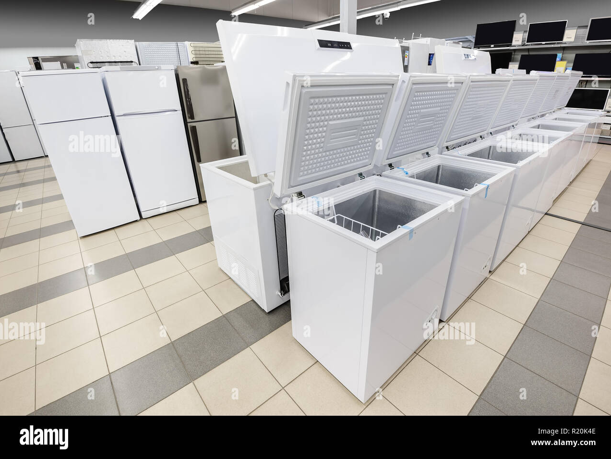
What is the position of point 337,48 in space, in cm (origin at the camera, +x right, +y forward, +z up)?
(17, 161, 97)

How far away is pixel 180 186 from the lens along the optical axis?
377cm

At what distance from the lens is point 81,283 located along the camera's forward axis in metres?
2.53

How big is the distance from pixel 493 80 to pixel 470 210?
1248 mm

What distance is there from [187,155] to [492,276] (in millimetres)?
3462

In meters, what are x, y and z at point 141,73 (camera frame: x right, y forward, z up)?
(-1.70, 3.14, 1.62)

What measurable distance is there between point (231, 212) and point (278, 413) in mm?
1190

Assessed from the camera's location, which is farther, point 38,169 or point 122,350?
point 38,169

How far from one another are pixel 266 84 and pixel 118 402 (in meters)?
1.76

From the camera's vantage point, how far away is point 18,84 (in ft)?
20.3

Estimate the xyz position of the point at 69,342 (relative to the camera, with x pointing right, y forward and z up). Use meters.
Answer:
(-1.51, 1.95, -0.72)

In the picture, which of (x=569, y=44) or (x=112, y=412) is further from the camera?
(x=569, y=44)

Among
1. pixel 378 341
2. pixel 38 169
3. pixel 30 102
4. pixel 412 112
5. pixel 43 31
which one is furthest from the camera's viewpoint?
pixel 43 31

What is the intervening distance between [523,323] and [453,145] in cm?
147

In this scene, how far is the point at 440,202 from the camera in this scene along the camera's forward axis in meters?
1.52

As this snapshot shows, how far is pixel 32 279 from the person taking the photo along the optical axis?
2.61 meters

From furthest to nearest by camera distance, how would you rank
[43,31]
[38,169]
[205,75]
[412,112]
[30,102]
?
[43,31] → [38,169] → [205,75] → [30,102] → [412,112]

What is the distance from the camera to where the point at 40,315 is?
2.20 metres

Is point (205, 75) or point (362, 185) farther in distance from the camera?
point (205, 75)

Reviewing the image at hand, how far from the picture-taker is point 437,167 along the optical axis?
2.28 m

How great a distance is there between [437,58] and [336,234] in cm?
220

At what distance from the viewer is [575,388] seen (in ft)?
5.07

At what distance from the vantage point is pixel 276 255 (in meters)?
1.96
